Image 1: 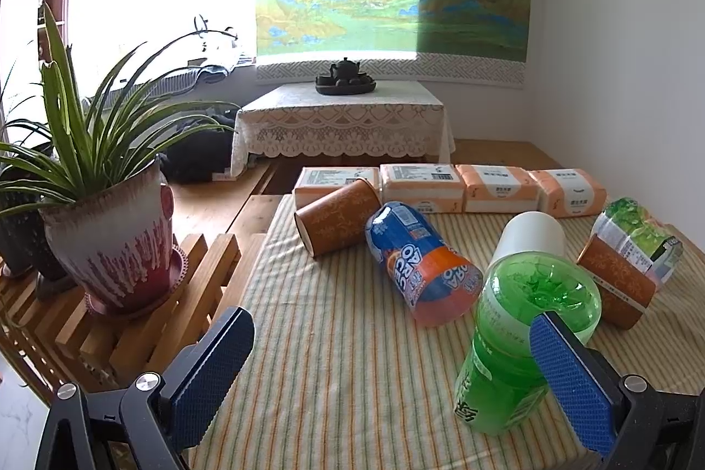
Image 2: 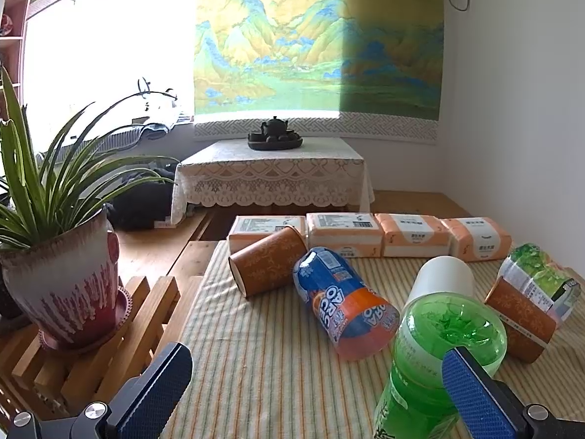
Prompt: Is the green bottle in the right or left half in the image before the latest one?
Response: Right

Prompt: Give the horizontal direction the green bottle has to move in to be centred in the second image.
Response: Left

